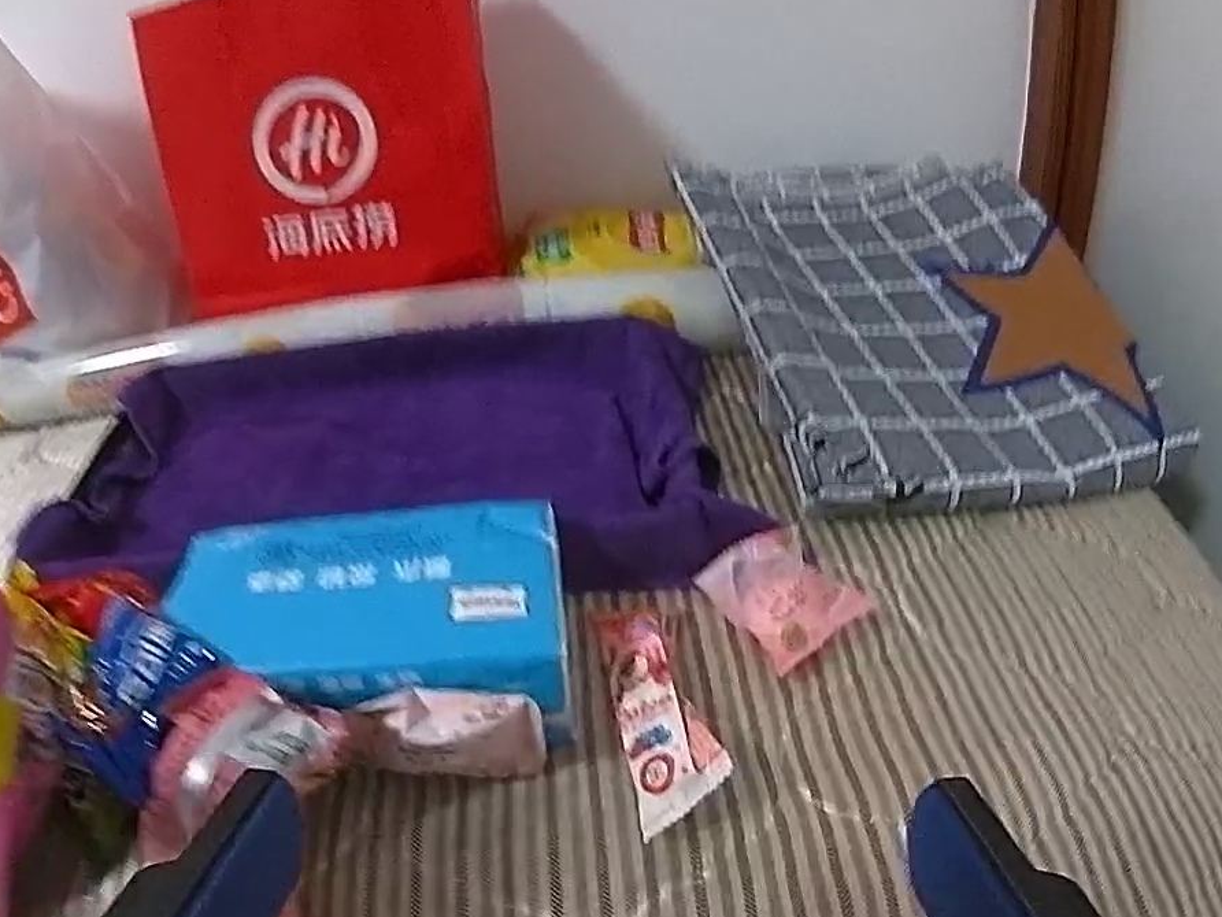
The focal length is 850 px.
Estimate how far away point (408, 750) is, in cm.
27.0
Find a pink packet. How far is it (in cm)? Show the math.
Pixel: (787, 603)
Endpoints: (745, 632), (815, 564)
Size in the image = sqrt((815 - 745)^2 + (632 - 564)^2) = 98 px
Actual size ≈ 4.1 cm
Distance from the camera = focal length * actual size / size in the image = 850 * 4.1 / 98 = 35.6 cm
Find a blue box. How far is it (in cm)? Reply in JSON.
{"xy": [382, 610], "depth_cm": 28.9}
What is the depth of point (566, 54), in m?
0.560
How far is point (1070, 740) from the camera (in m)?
0.303
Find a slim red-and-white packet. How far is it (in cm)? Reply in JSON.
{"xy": [663, 734], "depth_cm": 28.2}
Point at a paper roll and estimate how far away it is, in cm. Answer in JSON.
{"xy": [341, 329], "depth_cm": 50.7}
